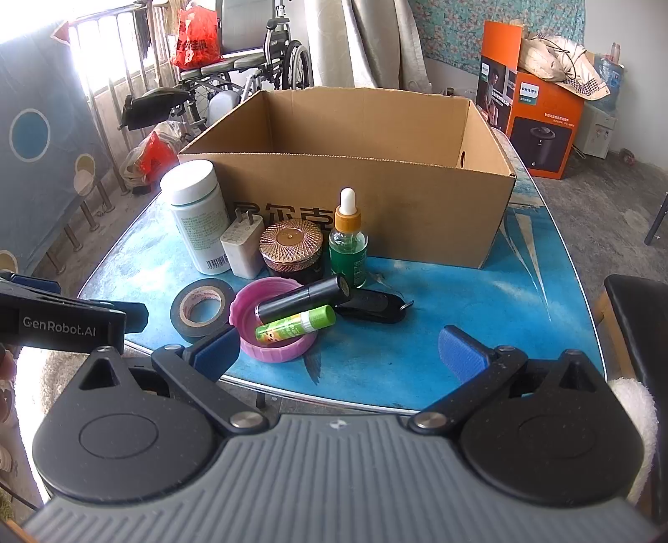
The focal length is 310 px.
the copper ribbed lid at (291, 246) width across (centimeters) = 5.7
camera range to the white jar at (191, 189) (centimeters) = 24.0
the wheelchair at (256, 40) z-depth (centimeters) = 145.6
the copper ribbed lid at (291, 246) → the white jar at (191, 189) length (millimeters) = 101
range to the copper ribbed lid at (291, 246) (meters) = 0.272
